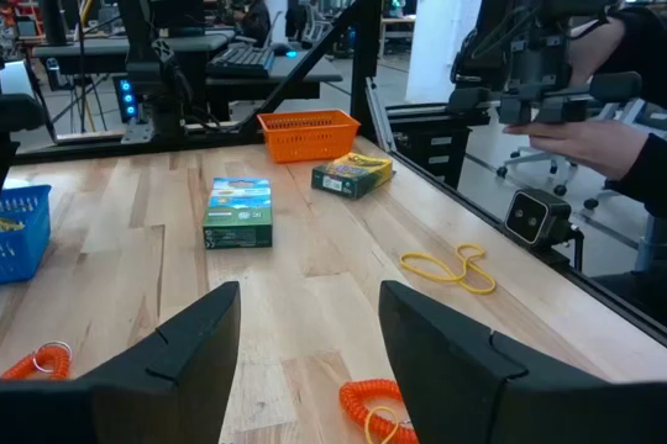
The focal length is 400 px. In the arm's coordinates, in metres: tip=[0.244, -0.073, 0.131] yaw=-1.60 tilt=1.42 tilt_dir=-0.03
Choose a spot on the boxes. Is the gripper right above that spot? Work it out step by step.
Boxes: pixel (237, 211)
Spot straight below the gripper: below the picture
Gap right in the picture: about -0.056 m
Gap up in the picture: about 0.308 m
Picture right, in the arm's axes = (cos(yaw), sin(yaw)) = (cos(-1.60), sin(-1.60)) = (-0.029, -1.000)
Picture up, in the arm's axes = (-sin(yaw), cos(yaw)) = (1.000, -0.029)
Move = gap right * picture right + gap up * picture up = -0.056 * (-0.029, -1.000) + 0.308 * (1.000, -0.029) = (0.310, 0.047) m
Goal = tip + move = (0.244, -0.073) + (0.310, 0.047) = (0.554, -0.026) m
Length of the move = sqrt(0.310^2 + 0.047^2) = 0.314 m
Lined up (within 0.02 m)? 0.314 >= 0.02, so no
